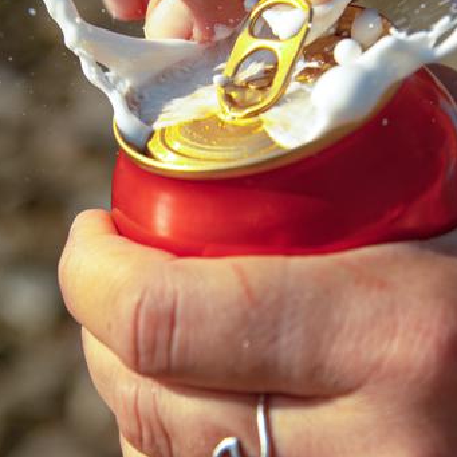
[request] Tell me the distance from the viewpoint to the can's gold pull tab at (249, 46). In cm, please.
[reply] about 30.9 centimeters
[request] Could you estimate how far the can lid at (249, 95) is from the camera, in cm?
[reply] about 30.1 centimeters
[request] What's the range from the camera to the can rim at (252, 164), in cm?
[reply] about 27.6 centimeters
